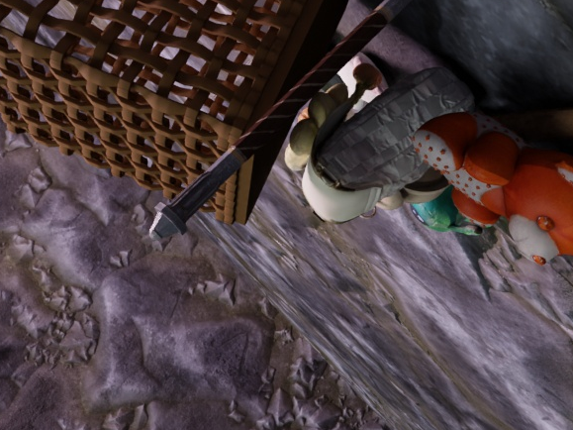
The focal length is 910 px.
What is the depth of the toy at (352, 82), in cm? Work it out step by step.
Endpoints: (348, 61), (374, 98)
Physical span ≈ 4.8 cm
Span in pixels = √((374 − 348)² + (98 − 61)²) = 45 px
Distance from the camera = focal length × physical span / span in pixels = 910 × 4.8 / 45 = 97.1 cm
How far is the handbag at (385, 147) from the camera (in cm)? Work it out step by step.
Endpoints: (300, 185), (473, 96)
Physical span ≈ 18.1 cm
Span in pixels = √((473 − 300)² + (185 − 96)²) = 195 px
Distance from the camera = focal length × physical span / span in pixels = 910 × 18.1 / 195 = 84.5 cm
